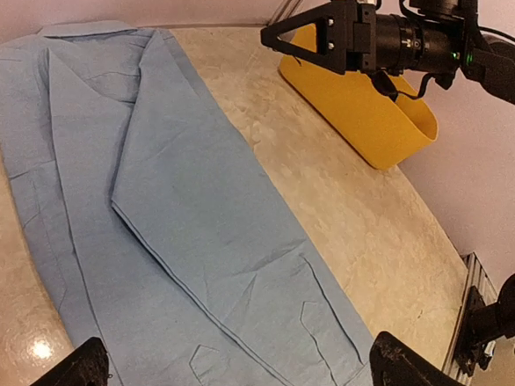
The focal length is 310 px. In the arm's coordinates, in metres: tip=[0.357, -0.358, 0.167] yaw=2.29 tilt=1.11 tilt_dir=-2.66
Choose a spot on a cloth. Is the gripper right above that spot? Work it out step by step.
Cloth: pixel (172, 254)
Going straight down, the gripper lands at: (151, 371)
Error right in the image ~ 0.009 m
Error up in the image ~ 0.103 m
Image right, in the arm's axes = (cos(yaw), sin(yaw)) = (cos(2.29), sin(2.29)) = (-0.659, 0.752)
Image up, in the arm's axes = (-sin(yaw), cos(yaw)) = (-0.752, -0.659)
Move = error right * image right + error up * image up = 0.009 * (-0.659, 0.752) + 0.103 * (-0.752, -0.659) = (-0.083, -0.061) m
Goal = tip + move = (0.357, -0.358) + (-0.083, -0.061) = (0.274, -0.419) m
Length of the move = sqrt((-0.083)**2 + (-0.061)**2) = 0.103 m
Lined up (within 0.02 m)? 0.103 >= 0.02, so no
